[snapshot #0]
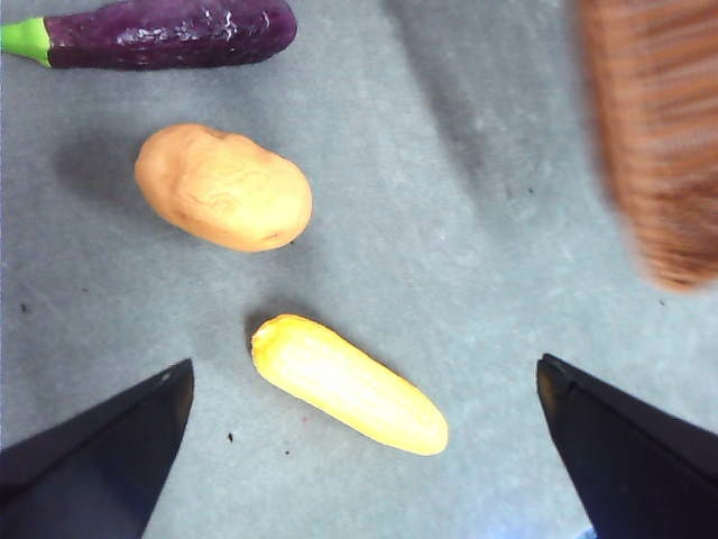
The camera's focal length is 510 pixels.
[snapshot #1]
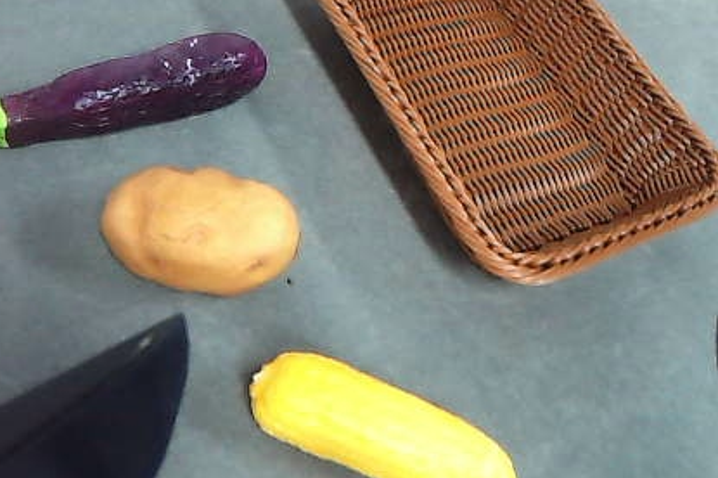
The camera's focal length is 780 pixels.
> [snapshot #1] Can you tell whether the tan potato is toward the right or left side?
Left
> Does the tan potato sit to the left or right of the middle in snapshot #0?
Left
